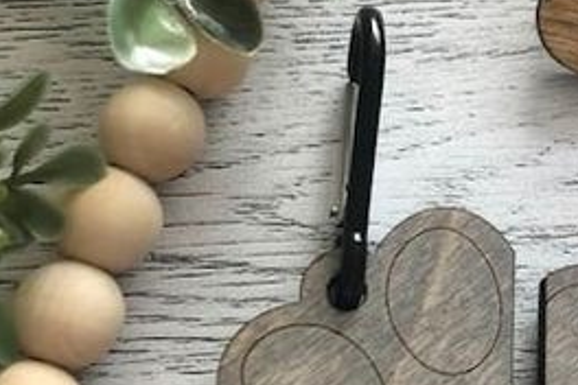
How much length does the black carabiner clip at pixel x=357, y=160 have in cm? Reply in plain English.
Tip to tip, the black carabiner clip at pixel x=357, y=160 measures about 4.7 cm.
